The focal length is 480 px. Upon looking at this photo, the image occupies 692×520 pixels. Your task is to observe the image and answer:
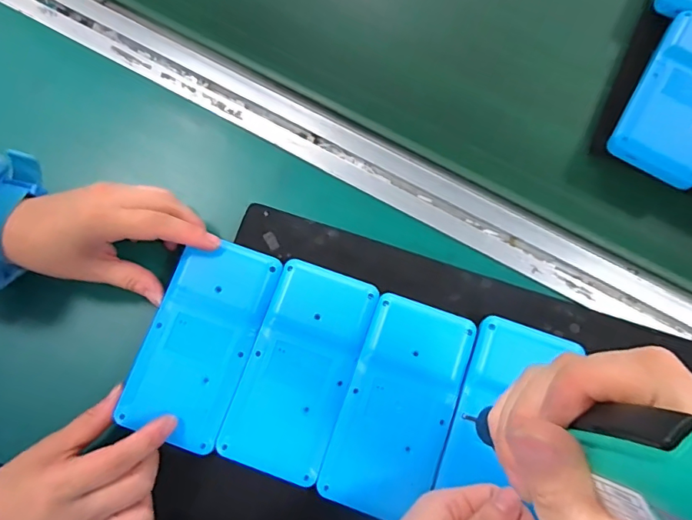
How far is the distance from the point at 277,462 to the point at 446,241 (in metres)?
0.200

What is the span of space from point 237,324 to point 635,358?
0.246m

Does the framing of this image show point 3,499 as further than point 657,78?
No

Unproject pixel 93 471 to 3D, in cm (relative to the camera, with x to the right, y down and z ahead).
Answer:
(-14.4, 12.0, 27.4)

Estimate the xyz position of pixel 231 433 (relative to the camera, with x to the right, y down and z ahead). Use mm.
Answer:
(-75, 113, 315)

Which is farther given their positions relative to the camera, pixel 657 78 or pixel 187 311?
pixel 657 78

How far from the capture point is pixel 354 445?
312 mm

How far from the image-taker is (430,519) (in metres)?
0.264

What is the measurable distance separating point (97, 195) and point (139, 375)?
0.404 feet

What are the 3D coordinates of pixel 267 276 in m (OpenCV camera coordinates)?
(-0.055, 0.011, 0.334)

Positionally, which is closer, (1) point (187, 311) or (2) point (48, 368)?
(1) point (187, 311)

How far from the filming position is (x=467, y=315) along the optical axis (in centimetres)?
35.1

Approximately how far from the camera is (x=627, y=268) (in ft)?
1.188

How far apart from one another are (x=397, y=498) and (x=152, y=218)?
236mm

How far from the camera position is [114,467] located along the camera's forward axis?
277 millimetres

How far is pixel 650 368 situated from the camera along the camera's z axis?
0.138m

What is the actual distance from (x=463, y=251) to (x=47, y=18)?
1.350ft

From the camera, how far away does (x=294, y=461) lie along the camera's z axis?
31.1cm

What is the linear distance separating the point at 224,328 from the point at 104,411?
9.4 cm

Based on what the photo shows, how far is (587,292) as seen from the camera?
0.357 metres

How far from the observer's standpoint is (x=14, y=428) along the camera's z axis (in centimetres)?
37.8
